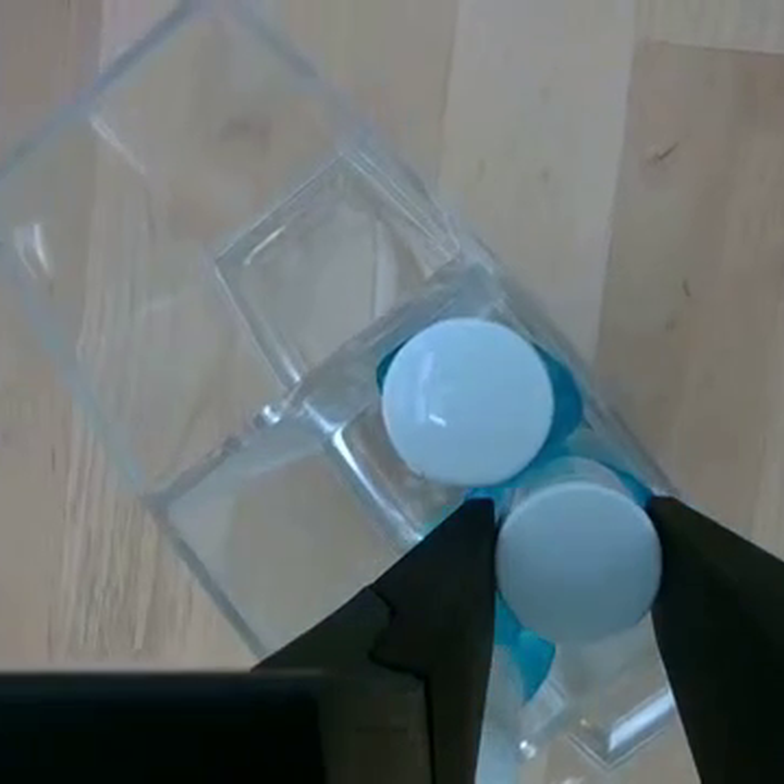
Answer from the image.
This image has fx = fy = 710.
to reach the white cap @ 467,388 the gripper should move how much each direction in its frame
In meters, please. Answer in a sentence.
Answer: The move that takes the tool tip to the white cap @ 467,388, in its own frame, is 0.015 metres to the left, 0.024 metres up and 0.005 metres back.
